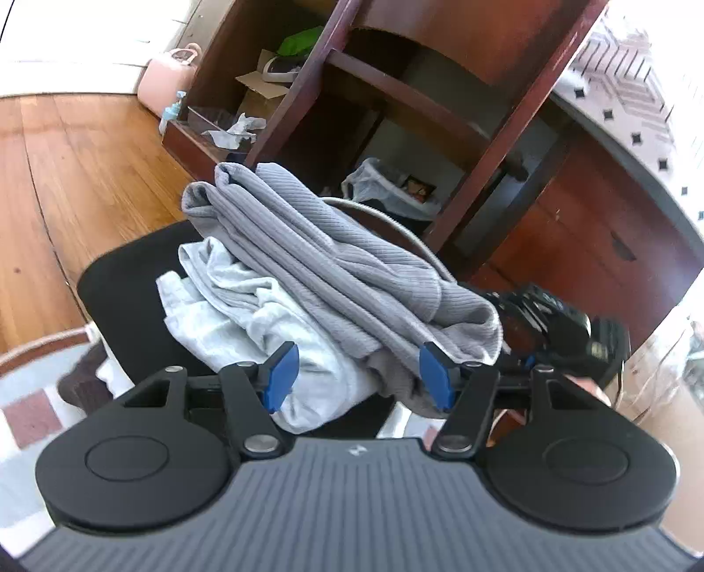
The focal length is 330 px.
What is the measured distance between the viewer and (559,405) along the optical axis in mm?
76

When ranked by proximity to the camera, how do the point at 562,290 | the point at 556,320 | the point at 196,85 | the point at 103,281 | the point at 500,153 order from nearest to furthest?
the point at 103,281, the point at 556,320, the point at 500,153, the point at 562,290, the point at 196,85

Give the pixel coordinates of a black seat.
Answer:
(128, 282)

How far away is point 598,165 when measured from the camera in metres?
0.40

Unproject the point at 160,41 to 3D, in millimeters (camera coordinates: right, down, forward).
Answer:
(-733, -897, 786)

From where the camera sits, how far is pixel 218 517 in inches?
1.62

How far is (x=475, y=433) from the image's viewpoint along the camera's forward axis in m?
0.07

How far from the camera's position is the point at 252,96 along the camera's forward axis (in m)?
0.82

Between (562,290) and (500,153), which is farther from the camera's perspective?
(562,290)

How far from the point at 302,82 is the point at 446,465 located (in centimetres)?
55.7

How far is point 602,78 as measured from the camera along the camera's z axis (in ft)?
0.98

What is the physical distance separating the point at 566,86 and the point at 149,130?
104.4 cm

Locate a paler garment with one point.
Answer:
[247,317]

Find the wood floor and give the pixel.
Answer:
[66,176]

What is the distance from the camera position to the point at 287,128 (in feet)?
1.68

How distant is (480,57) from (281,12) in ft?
2.32

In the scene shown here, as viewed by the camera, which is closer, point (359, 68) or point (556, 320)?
point (556, 320)

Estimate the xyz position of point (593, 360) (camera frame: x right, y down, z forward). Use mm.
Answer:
(214, 69, 237)

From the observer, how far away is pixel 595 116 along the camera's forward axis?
1.067 ft

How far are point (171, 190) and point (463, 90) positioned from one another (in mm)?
888
